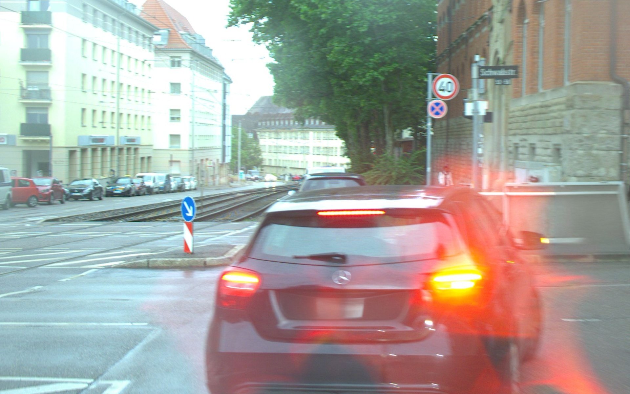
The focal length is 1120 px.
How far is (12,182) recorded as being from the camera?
166ft

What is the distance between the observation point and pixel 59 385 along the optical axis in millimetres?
8193

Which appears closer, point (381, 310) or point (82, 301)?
point (381, 310)

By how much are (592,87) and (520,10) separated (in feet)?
37.5

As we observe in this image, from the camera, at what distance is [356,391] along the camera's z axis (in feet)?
18.8

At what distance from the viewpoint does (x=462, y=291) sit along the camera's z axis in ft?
19.3

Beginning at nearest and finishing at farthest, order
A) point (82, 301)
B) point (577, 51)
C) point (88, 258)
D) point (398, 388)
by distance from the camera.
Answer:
point (398, 388), point (82, 301), point (88, 258), point (577, 51)

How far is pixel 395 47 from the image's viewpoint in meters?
49.6

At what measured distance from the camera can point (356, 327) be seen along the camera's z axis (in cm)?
584

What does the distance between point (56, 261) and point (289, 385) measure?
1355 cm

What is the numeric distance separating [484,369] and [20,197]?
4827 centimetres

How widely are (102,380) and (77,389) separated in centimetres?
47

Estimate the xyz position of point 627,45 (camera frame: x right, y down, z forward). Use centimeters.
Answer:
(697, -326, 2494)

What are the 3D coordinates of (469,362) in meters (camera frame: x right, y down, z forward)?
(0.80, 0.86, 5.73)

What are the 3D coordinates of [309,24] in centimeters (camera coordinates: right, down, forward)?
(-19, -886, 5969)

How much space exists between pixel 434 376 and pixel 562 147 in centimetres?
2331

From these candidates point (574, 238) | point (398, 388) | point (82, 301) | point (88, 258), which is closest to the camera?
point (398, 388)

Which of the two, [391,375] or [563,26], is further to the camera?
[563,26]

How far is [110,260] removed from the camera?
19071mm

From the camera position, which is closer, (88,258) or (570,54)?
(88,258)

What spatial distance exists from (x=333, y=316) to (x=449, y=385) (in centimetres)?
68

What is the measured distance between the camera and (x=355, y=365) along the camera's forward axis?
5.76 meters

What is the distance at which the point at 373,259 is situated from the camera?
5.83 m
